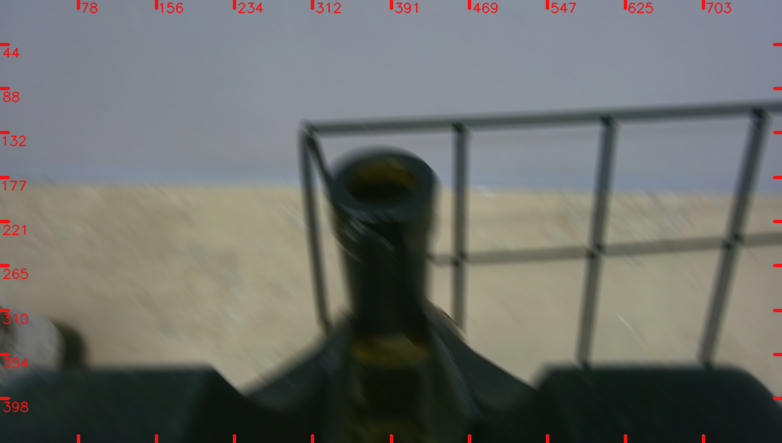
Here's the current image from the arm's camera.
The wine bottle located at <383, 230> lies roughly six centimetres from the fingertips.
